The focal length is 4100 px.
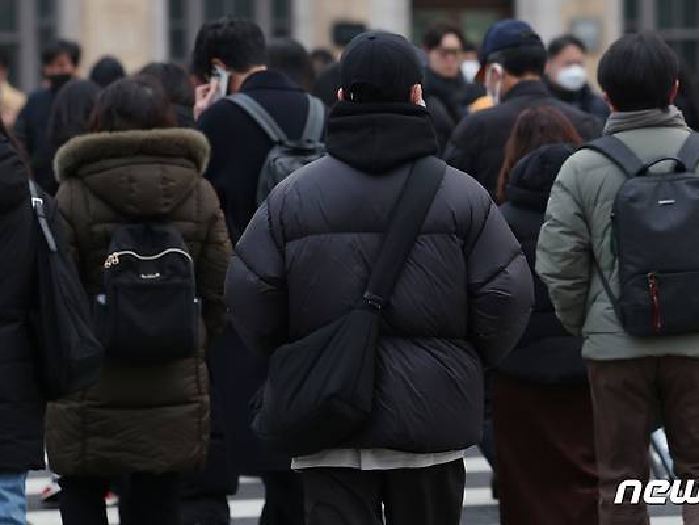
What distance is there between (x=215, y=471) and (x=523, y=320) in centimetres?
543

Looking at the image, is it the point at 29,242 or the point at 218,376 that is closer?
the point at 29,242

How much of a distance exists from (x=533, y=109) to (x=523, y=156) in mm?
682

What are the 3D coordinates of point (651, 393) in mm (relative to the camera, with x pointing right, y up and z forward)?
(983, -425, 13356)

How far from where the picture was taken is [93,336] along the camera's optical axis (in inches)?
536

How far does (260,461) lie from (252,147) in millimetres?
1616

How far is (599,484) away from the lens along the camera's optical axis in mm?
13661

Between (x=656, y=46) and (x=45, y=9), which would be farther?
(x=45, y=9)

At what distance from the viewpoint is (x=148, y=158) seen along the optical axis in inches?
582

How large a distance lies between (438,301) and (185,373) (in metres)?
4.10

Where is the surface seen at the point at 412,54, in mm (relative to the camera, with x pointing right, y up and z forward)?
(171, 565, 11140)

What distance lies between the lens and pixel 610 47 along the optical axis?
1360 centimetres

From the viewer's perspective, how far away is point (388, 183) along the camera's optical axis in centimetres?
1102

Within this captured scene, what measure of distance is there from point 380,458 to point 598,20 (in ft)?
125

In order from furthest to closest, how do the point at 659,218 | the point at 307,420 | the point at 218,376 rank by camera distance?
1. the point at 218,376
2. the point at 659,218
3. the point at 307,420

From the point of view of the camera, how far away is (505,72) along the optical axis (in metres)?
18.4

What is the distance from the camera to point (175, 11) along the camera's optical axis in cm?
4782

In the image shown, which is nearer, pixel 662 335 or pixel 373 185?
pixel 373 185

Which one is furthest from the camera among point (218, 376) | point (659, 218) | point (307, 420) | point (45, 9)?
point (45, 9)

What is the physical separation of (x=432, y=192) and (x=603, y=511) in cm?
288

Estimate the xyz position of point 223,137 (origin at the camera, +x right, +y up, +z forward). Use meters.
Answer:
(-0.50, 0.50, 16.25)

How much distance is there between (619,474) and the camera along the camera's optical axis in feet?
44.1

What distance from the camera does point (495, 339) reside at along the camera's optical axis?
1116 cm
